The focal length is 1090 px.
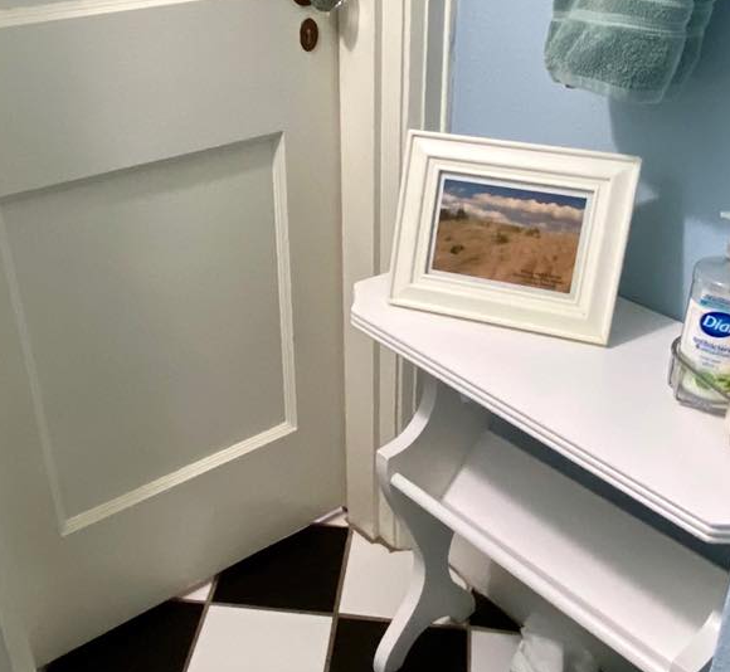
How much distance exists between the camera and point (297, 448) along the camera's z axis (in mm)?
1783

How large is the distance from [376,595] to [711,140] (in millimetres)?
905

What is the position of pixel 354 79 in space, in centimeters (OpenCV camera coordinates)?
(-1, -34, 152)

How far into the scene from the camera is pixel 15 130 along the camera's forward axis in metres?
1.30

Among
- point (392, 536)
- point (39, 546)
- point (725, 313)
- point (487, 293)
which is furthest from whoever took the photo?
point (392, 536)

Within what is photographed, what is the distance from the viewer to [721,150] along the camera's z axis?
1156 mm

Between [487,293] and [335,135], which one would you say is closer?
[487,293]

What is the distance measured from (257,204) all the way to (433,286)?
0.36m

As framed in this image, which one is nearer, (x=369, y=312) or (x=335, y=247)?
(x=369, y=312)

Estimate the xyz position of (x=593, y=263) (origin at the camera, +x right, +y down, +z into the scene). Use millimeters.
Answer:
(252, -79, 1208)

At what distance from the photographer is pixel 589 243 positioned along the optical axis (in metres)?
1.21

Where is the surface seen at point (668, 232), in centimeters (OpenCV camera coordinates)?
(35, -12, 125)

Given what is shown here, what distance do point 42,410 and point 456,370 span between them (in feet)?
1.94

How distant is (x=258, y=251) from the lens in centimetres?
159

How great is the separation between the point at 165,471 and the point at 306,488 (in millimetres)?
284

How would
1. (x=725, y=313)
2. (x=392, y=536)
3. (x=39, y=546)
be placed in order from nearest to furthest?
(x=725, y=313)
(x=39, y=546)
(x=392, y=536)

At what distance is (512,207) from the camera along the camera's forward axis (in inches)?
49.3

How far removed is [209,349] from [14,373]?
11.3 inches

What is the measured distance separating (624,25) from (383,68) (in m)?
0.47

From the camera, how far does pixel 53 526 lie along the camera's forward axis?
1.54 metres

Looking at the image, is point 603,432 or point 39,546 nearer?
point 603,432

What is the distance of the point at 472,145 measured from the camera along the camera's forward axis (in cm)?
128

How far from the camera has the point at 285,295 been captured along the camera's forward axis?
164cm
